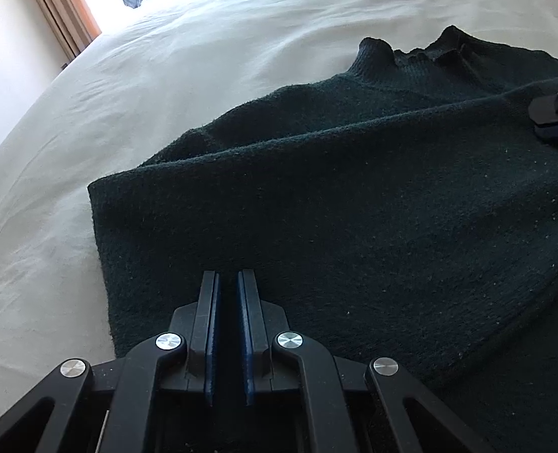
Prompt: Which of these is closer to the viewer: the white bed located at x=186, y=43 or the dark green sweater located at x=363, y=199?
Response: Going with the dark green sweater.

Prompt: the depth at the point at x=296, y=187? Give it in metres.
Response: 0.156 metres or so.

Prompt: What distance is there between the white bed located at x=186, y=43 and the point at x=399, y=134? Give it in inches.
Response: Estimated: 15.1 inches.

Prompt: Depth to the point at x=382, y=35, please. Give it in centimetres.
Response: It's about 29.0 centimetres away.

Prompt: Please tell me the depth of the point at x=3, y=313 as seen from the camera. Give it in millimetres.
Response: That's 145 millimetres.

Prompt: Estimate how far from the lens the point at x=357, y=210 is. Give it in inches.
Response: Approximately 5.8 inches.

